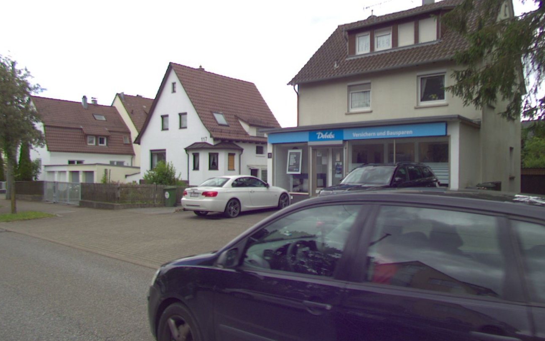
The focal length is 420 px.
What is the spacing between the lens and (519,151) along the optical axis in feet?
69.5

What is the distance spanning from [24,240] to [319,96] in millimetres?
13332

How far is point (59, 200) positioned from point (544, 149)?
1505 inches

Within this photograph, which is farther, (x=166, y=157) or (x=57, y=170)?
(x=57, y=170)

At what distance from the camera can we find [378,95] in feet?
58.3

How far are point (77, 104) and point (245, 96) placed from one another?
2592 cm

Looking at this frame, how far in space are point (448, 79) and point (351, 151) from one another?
181 inches

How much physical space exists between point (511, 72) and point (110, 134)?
154 ft

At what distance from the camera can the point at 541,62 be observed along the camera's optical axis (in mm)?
10575

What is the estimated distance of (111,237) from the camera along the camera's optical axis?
1061 cm

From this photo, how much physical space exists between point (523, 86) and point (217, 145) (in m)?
20.9

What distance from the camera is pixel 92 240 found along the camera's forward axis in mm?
10510

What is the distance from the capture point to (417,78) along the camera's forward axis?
1677cm

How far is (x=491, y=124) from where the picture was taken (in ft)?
53.1

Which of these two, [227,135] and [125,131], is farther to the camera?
[125,131]

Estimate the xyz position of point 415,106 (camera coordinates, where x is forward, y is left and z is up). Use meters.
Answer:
(16.72, -5.81, 2.53)

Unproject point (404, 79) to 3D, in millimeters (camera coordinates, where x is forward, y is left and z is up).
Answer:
(17047, -5455, 3664)

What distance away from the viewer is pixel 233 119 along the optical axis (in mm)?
32332

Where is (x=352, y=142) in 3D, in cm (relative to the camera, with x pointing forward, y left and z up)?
(1625, -313, 108)

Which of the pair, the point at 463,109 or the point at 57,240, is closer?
the point at 57,240

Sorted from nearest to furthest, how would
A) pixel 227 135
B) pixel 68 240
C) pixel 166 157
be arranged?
1. pixel 68 240
2. pixel 227 135
3. pixel 166 157

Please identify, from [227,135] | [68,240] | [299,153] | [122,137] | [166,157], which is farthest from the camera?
[122,137]

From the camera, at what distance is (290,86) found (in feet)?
66.0
